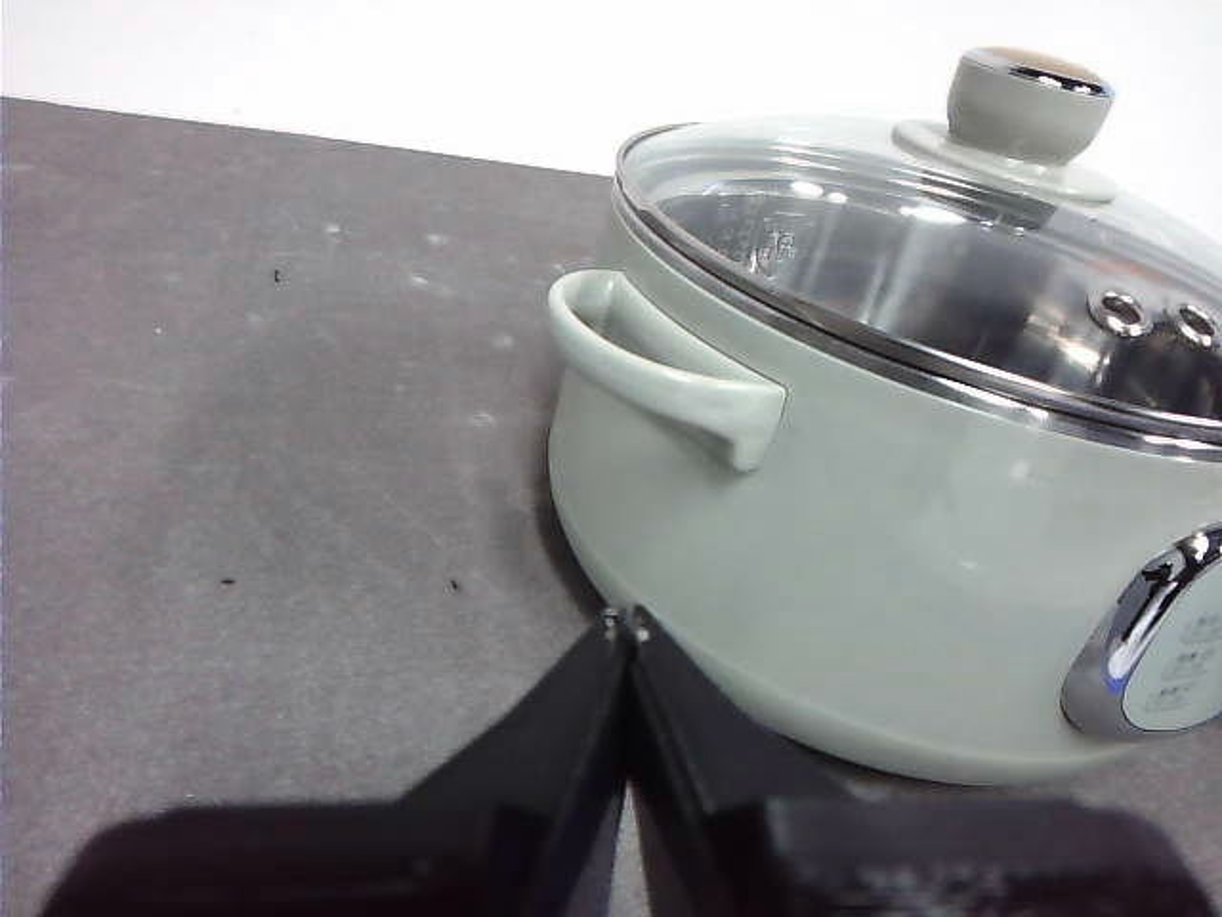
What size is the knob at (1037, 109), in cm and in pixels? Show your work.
Physical size ≈ 4.4 cm
Edges: (953, 85), (1100, 127)
Size in the image = sqrt((1100 - 953)^2 + (127 - 85)^2) = 153 px
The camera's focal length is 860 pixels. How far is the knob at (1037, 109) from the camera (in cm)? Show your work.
Distance = focal length * physical size / size in the image = 860 * 4.4 / 153 = 24.7 cm
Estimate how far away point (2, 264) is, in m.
0.433
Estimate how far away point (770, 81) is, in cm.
77.6
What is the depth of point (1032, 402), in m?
0.194
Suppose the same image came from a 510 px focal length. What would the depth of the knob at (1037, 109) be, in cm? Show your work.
Distance = focal length * physical size / size in the image = 510 * 4.4 / 153 = 14.7 cm
